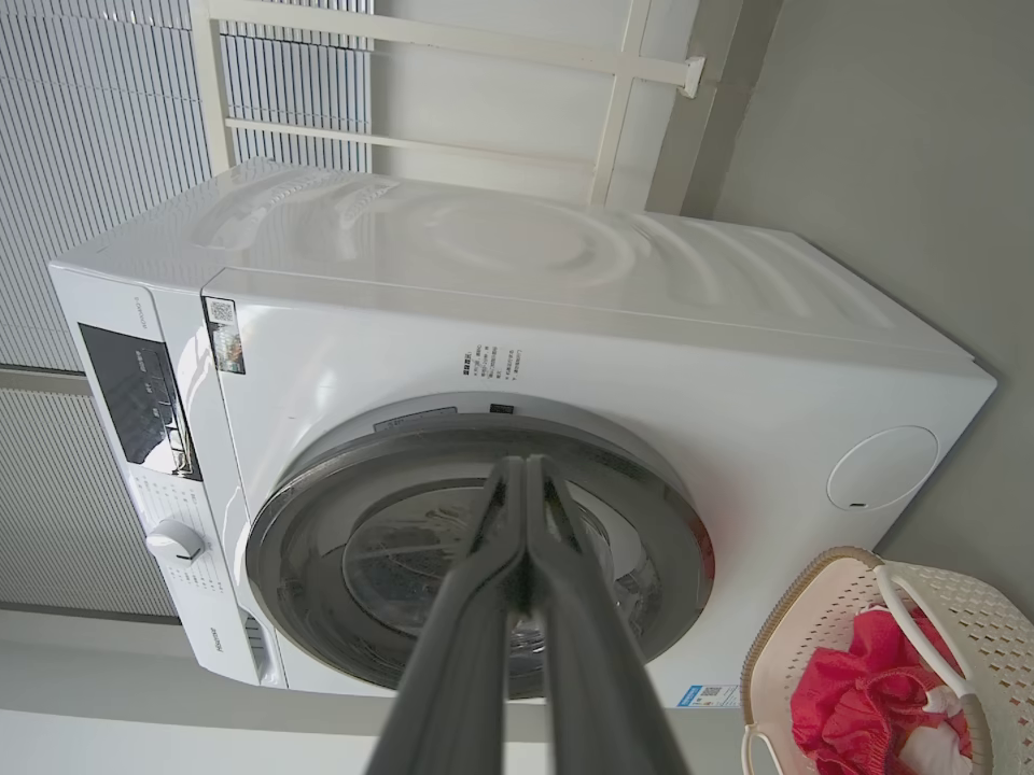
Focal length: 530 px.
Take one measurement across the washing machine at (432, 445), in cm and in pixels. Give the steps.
True size ≈ 75.0 cm
Opposite edges: (96, 400), (903, 509)
Apparent size = √((903 - 96)² + (509 - 400)²) = 814 px
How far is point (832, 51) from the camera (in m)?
0.718
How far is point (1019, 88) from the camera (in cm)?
43.9
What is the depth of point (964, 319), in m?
0.484
